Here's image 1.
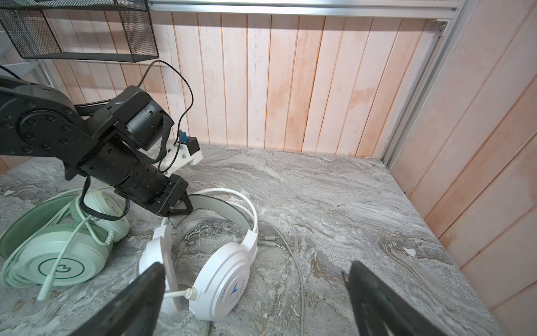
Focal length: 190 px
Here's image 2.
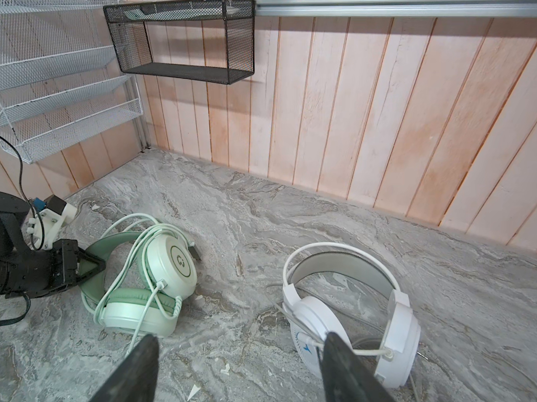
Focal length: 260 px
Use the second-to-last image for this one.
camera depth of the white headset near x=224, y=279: 8.9 in
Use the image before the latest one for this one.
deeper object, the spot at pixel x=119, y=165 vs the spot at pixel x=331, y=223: the spot at pixel x=331, y=223
